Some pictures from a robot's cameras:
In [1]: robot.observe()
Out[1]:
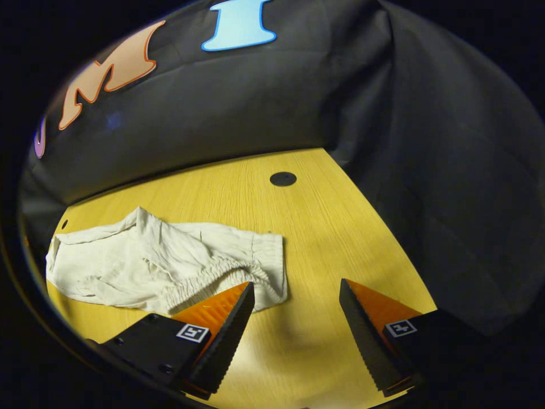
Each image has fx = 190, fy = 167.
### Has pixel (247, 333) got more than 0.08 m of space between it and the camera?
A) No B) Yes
B

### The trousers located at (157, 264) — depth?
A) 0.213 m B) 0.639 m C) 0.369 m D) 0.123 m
A

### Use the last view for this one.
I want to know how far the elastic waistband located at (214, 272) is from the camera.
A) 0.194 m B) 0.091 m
A

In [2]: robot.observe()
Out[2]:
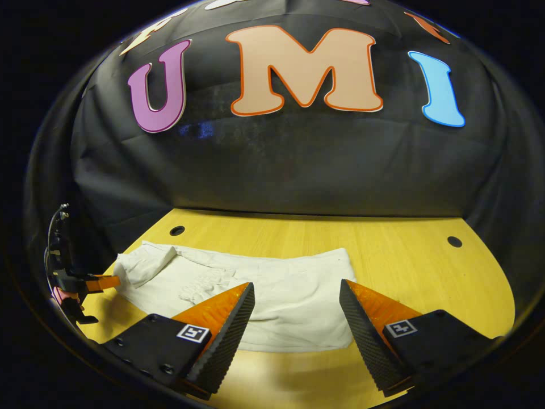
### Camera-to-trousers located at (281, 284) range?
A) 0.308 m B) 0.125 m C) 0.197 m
A

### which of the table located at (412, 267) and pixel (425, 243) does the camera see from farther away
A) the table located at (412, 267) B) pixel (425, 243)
B

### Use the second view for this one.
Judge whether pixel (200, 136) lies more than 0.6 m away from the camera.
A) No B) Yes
A

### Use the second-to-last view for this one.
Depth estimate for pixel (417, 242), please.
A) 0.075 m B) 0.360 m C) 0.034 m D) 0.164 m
B

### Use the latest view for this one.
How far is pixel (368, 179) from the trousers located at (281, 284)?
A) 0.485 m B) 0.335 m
B

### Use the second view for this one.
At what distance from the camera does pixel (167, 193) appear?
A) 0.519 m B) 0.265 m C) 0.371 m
A

